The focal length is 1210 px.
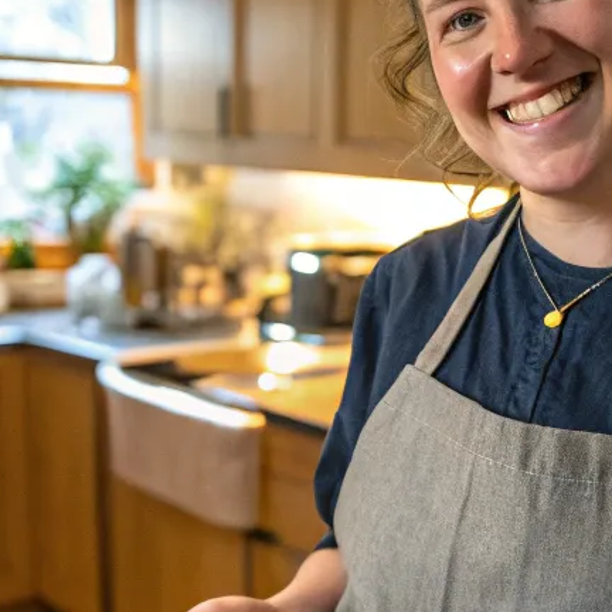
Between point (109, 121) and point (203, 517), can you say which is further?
point (109, 121)

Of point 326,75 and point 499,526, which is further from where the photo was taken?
point 326,75

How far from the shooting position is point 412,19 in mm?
1148

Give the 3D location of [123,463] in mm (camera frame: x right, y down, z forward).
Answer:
(-471, 410, 3145)

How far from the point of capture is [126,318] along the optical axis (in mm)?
3732

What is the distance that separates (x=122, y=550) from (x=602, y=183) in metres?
2.62

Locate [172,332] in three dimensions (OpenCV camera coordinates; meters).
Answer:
(-0.40, 0.08, 3.68)

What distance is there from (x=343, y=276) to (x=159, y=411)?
2.14 feet

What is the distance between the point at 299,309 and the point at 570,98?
241 cm

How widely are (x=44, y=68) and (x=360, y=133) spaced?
148 centimetres

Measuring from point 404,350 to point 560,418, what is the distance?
20 centimetres

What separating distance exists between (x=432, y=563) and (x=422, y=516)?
4 centimetres

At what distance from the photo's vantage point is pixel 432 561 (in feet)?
3.42

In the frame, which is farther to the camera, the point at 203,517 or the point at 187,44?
the point at 187,44

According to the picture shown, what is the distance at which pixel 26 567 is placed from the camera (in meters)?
3.75

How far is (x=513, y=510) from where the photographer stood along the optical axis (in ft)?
3.21

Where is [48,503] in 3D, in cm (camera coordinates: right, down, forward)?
(-77, 60, 366)

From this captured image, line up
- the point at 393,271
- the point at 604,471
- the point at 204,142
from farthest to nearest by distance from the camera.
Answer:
the point at 204,142 > the point at 393,271 > the point at 604,471

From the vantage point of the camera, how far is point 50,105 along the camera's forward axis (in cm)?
428

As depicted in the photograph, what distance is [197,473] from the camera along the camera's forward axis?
9.45 ft

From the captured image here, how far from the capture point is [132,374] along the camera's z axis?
3.14m

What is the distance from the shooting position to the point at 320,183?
3.90 metres

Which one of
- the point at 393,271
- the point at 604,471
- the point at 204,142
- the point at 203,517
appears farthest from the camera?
the point at 204,142
